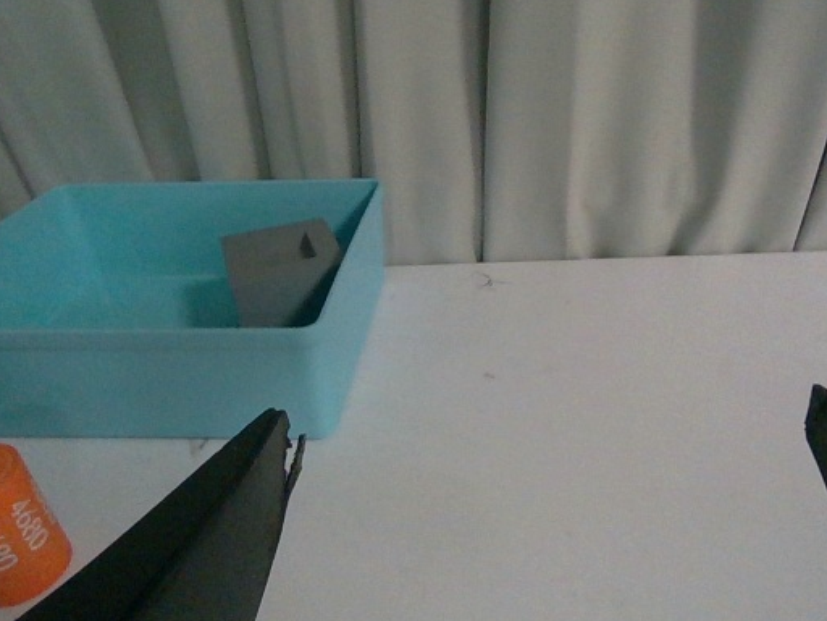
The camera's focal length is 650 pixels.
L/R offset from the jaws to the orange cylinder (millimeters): 250 to the left
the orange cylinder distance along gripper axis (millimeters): 140
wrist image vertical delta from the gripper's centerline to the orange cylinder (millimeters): 226 down
